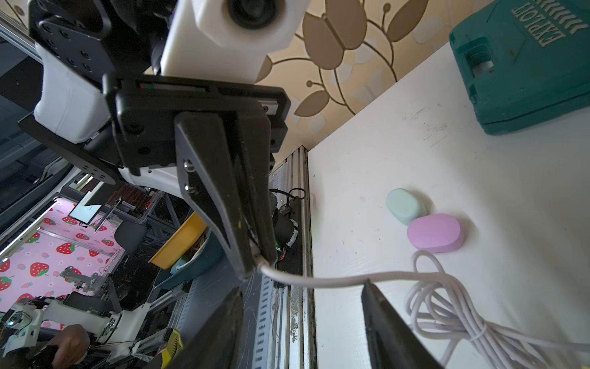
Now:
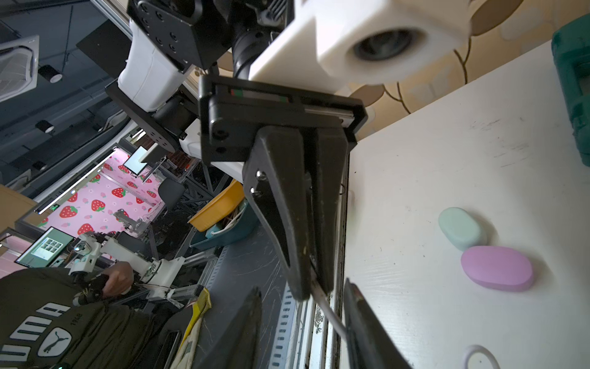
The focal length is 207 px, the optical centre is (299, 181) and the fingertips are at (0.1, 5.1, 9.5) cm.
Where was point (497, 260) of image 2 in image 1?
[434, 225]
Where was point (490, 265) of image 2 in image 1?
[430, 231]
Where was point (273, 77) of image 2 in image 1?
[184, 70]
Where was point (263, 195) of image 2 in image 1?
[200, 192]
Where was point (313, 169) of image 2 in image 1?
[239, 149]
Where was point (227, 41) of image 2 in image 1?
[147, 55]
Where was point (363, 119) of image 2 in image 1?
[286, 103]
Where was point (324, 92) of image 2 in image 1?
[243, 83]
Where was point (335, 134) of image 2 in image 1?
[255, 115]
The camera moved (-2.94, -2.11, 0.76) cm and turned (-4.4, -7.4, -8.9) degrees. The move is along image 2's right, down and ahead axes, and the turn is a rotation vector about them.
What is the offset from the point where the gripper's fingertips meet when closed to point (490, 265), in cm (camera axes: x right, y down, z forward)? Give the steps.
In image 1: (430, 231)
Lens distortion: small
With the camera's turn undone = (430, 231) rotated by (4.4, 7.4, 8.9) degrees = (458, 241)
Disparity in x = 458 - 490 = -32 px
Pixels from centre = 458 - 299 = 159 px
Depth = (focal length * move right - pixels from centre * move ahead) / disparity = (207 * (-2.94) - 159 * 0.76) / (-32) = (-608.58 - 120.84) / (-32) = -729.42 / (-32) = 22.8 cm
Right of the camera: about 21.1 cm
Down from the camera: about 8.7 cm
From the fingertips = (right, down, depth) - fingertips = (21.1, 8.7, 22.8) - (0.1, 5.1, 9.5) = (21.0, 3.6, 13.3) cm
Would the fingertips close on that exact spot? no
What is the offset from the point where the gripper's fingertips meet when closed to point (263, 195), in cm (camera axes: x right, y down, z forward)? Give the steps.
In image 1: (200, 192)
Lens distortion: small
With the camera's turn undone = (200, 192) rotated by (4.4, 7.4, 8.9) degrees = (232, 163)
Disparity in y = 163 - 195 = -32 px
Pixels from centre = 163 - 181 = -18 px
Depth = (focal length * move down - pixels from centre * move ahead) / disparity = (207 * (-2.11) - (-18) * 0.76) / (-32) = (-436.77 - (-13.68)) / (-32) = -423.09 / (-32) = 13.2 cm
Right of the camera = (x - centre x) * depth / focal length = (263 - 299) * 13.2 / 207 = -2.3 cm
Down from the camera = (y - centre y) * depth / focal length = (195 - 181) * 13.2 / 207 = 0.9 cm
From the fingertips = (right, down, depth) - fingertips = (-2.3, 0.9, 13.2) - (0.1, 5.1, 9.5) = (-2.4, -4.2, 3.7) cm
Would the fingertips close on that exact spot? no
